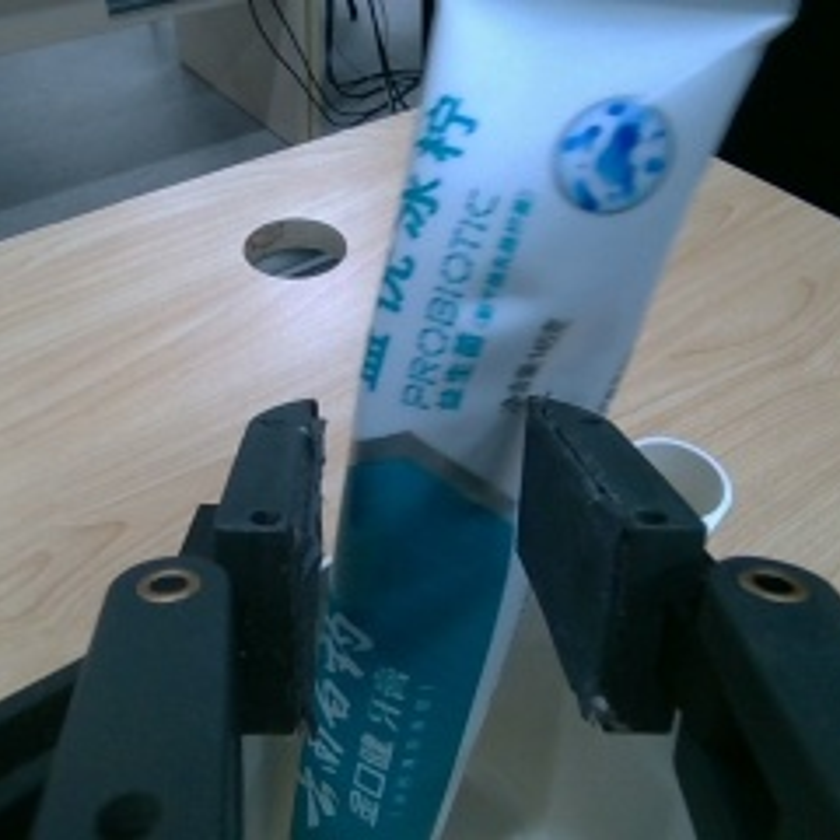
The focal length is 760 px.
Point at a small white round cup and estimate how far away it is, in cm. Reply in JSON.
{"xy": [691, 467], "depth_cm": 15.4}
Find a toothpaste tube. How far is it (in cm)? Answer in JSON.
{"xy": [526, 288], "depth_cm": 9.1}
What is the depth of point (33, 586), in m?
0.24
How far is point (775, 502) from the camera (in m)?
0.27
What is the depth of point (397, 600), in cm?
10.3
